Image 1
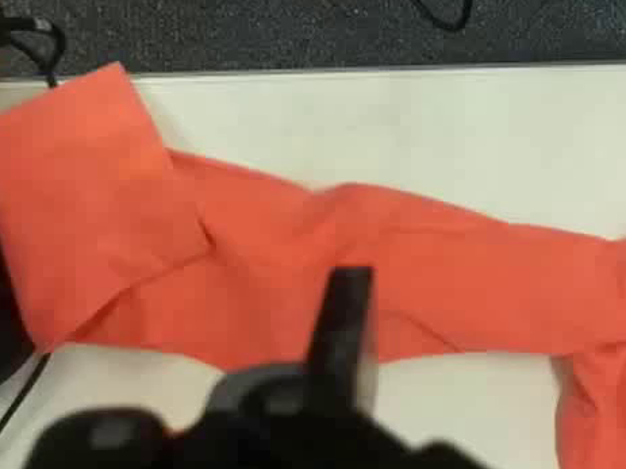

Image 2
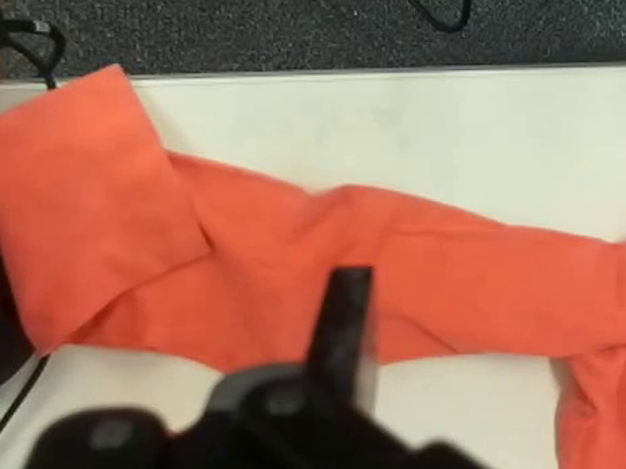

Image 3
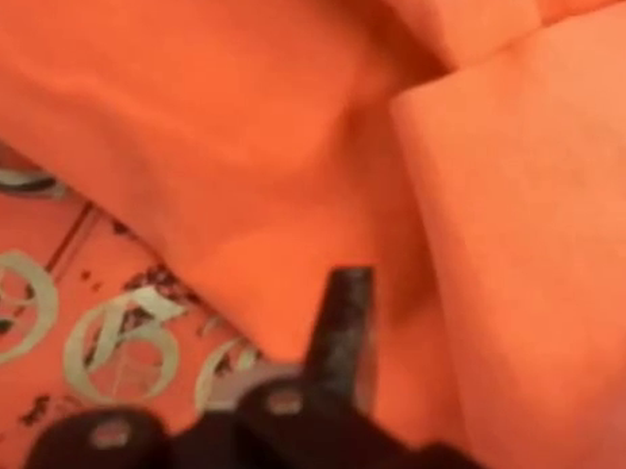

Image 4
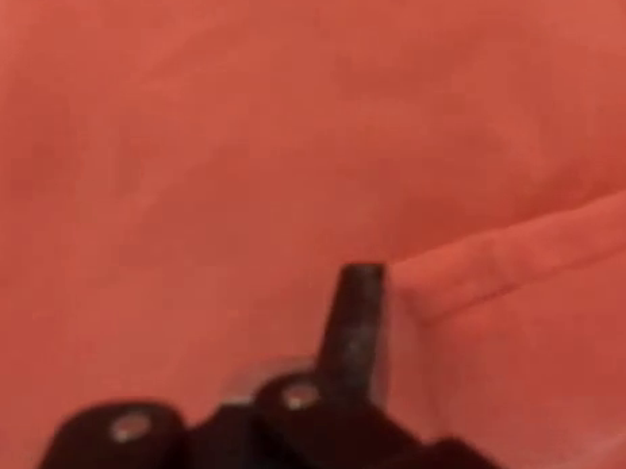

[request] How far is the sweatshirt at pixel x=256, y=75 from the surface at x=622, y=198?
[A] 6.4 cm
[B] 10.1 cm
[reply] [A] 6.4 cm
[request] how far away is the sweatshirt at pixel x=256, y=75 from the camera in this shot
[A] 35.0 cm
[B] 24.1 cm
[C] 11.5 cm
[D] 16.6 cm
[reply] [D] 16.6 cm
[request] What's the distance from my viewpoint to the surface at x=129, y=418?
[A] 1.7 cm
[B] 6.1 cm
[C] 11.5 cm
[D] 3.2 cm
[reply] [C] 11.5 cm
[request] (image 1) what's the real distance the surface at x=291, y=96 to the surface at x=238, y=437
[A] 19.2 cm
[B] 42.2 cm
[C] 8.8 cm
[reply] [B] 42.2 cm
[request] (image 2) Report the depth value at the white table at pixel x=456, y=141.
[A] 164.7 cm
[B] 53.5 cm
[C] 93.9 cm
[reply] [B] 53.5 cm
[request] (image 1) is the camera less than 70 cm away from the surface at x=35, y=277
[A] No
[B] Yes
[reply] [B] Yes
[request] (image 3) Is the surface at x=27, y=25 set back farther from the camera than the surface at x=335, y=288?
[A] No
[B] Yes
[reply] [B] Yes
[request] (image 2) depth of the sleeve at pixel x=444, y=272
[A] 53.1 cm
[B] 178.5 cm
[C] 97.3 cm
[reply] [A] 53.1 cm
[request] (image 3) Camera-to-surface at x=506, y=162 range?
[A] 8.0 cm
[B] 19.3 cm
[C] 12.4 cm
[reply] [B] 19.3 cm
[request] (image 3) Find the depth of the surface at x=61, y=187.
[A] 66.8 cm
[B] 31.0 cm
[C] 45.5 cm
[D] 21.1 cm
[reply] [D] 21.1 cm
